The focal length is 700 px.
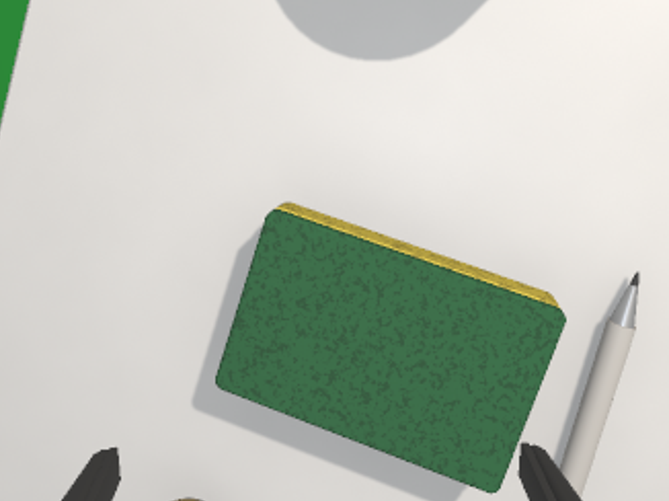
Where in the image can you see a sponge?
(390, 345)

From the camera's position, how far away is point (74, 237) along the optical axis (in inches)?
10.38

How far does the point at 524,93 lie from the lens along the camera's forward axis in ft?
0.755

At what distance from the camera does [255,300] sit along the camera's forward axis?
233mm

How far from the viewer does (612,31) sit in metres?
0.222

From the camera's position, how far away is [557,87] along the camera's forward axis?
22.8cm

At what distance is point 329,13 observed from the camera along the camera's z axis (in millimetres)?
233

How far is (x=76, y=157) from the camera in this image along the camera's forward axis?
0.257 meters

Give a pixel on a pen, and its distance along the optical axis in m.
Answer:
(575, 469), 0.245 m
